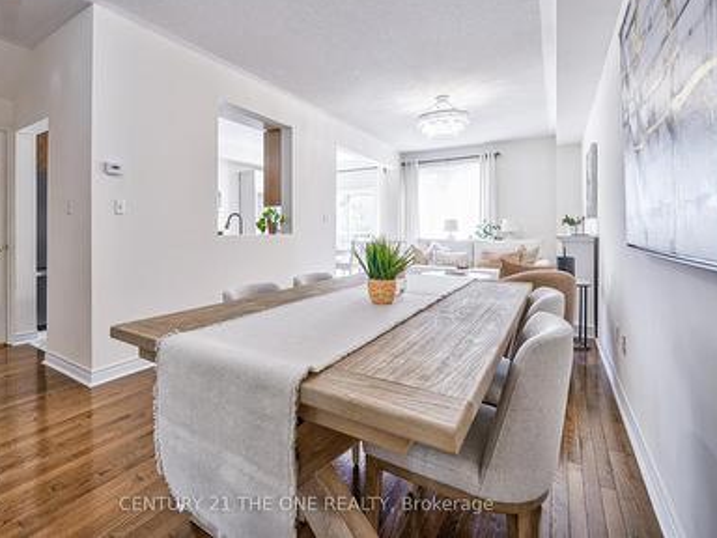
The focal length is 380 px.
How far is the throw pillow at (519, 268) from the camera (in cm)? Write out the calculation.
Edge pixels: (499, 269), (532, 265)
Actual span ≈ 29.6 cm
Span in pixels = sqrt((532 - 499)^2 + (269 - 265)^2) = 33 px
Distance from the camera = focal length * actual span / span in pixels = 380 * 29.6 / 33 = 340.8 cm
